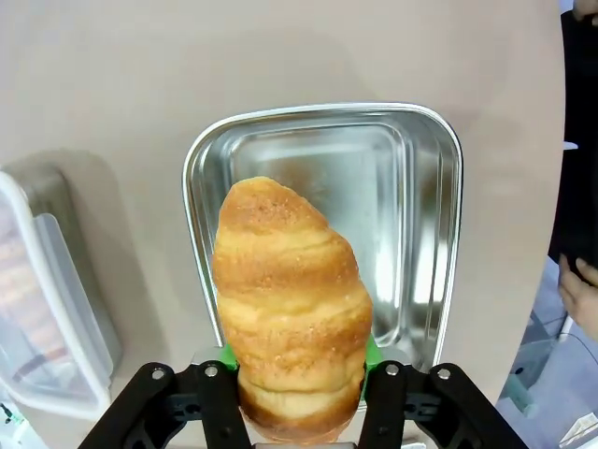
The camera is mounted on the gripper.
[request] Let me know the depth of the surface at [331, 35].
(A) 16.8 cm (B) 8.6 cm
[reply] (A) 16.8 cm
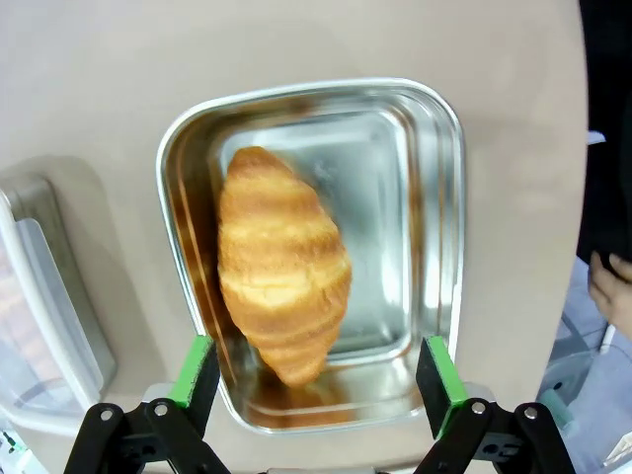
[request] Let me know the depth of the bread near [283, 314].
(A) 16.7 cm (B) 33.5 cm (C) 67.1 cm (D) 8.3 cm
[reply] (A) 16.7 cm
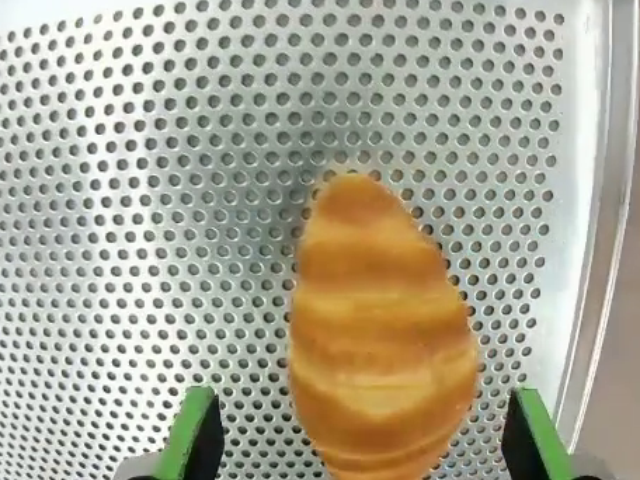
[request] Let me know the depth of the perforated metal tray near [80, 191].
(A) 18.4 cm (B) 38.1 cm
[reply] (A) 18.4 cm
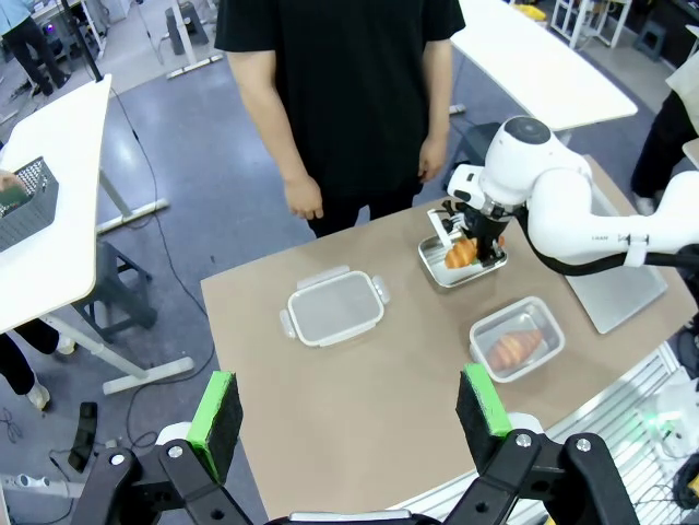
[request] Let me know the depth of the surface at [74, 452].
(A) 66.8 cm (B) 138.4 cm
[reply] (B) 138.4 cm
